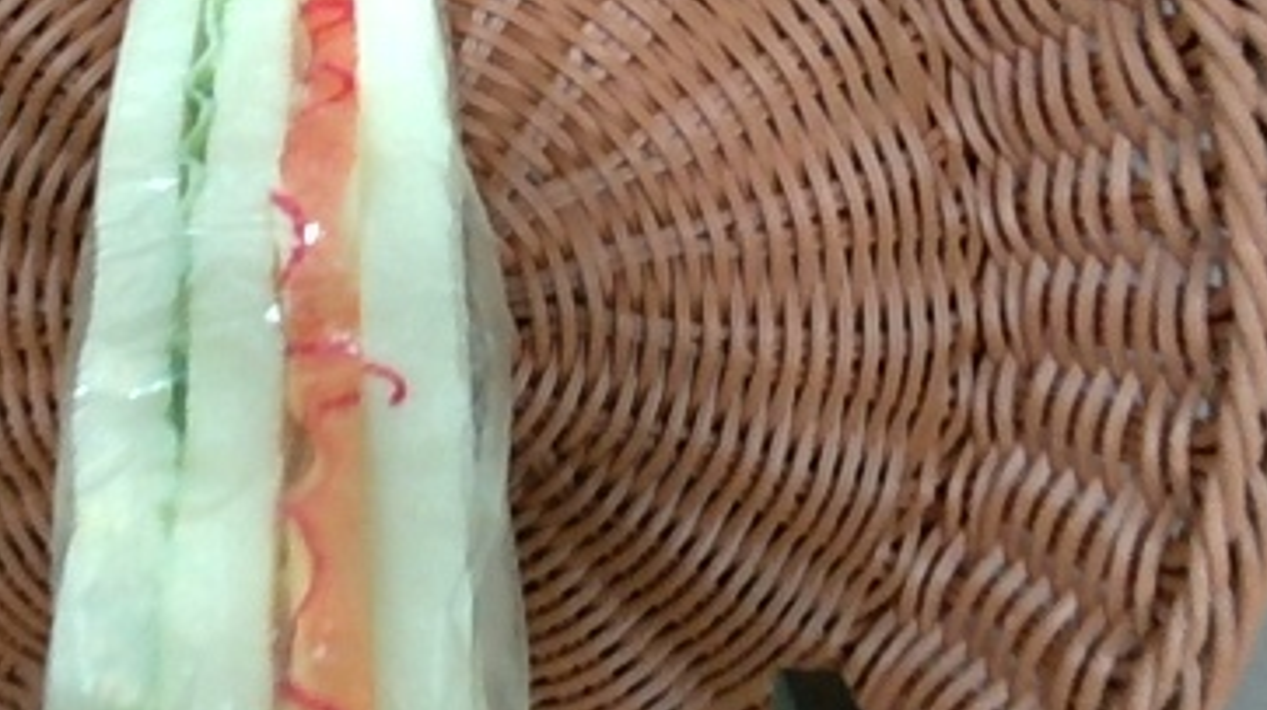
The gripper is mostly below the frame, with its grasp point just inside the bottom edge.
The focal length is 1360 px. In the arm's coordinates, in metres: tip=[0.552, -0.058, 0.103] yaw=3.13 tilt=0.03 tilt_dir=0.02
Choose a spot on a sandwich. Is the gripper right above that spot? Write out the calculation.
Sandwich: pixel (281, 519)
Where the gripper would land: (381, 690)
Offset right in the picture ≈ -0.010 m
Offset up in the picture ≈ 0.023 m
Picture right, in the arm's axes = (cos(yaw), sin(yaw)) = (cos(3.13), sin(3.13)) = (-1.000, 0.012)
Picture up, in the arm's axes = (-sin(yaw), cos(yaw)) = (-0.012, -1.000)
Move = offset right * picture right + offset up * picture up = -0.010 * (-1.000, 0.012) + 0.023 * (-0.012, -1.000) = (0.010, -0.023) m
Goal = tip + move = (0.552, -0.058) + (0.010, -0.023) = (0.562, -0.081) m
Length of the move = sqrt(0.010^2 + (-0.023)^2) = 0.025 m
Lined up (within 0.02 m)? 0.025 >= 0.02, so no
